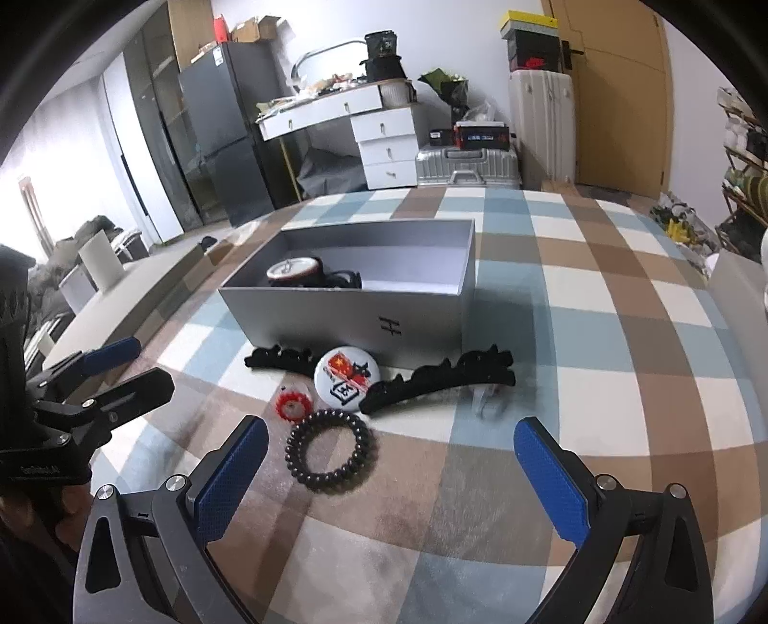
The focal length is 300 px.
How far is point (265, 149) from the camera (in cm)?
152.6
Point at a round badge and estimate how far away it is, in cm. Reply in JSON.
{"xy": [345, 373], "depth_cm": 18.6}
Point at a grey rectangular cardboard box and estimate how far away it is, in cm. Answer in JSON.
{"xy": [409, 315], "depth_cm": 16.2}
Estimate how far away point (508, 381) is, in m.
0.144
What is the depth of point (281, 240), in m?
0.261
